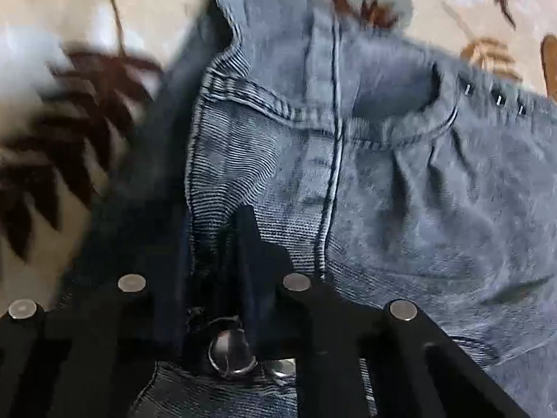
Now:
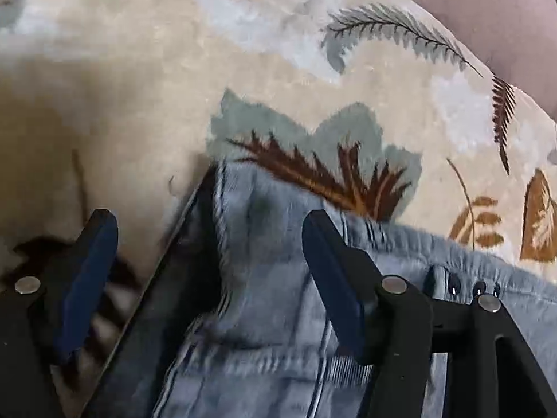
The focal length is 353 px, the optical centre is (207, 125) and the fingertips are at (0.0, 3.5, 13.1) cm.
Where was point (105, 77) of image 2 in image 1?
out of view
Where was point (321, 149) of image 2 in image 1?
out of view
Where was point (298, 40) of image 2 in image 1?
out of view
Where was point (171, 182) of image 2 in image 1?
[186, 6]
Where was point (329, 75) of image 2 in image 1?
out of view
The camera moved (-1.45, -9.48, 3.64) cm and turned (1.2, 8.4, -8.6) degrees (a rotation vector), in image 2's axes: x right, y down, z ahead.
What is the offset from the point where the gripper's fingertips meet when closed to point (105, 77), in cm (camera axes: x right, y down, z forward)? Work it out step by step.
In image 1: out of view, so can't triangulate
Estimated depth: about 15.7 cm
Right of the camera: about -4.7 cm
Down from the camera: about -2.2 cm
Offset = (right, down, depth) - fingertips = (-4.7, -2.2, 15.7) - (0.0, 3.5, 13.1) = (-4.7, -5.7, 2.6) cm
Would the fingertips close on that exact spot? no
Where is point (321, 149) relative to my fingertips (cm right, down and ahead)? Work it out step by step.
In image 1: out of view, so can't triangulate
Estimated depth: about 19.4 cm
Right of the camera: about 6.5 cm
Down from the camera: about 1.3 cm
Offset = (right, down, depth) - fingertips = (6.5, 1.3, 19.4) - (0.0, 3.5, 13.1) = (6.5, -2.2, 6.3) cm
Would the fingertips close on that exact spot? no
